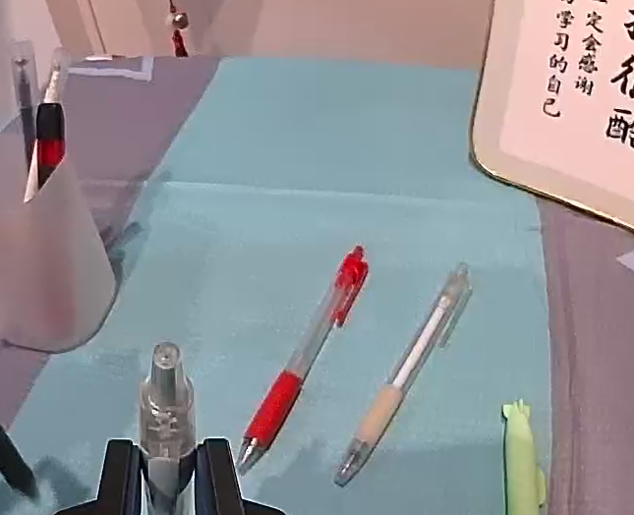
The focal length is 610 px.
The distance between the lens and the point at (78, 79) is 52.1 cm.
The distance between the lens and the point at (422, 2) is 64.9 cm.
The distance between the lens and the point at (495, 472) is 24.3 cm.
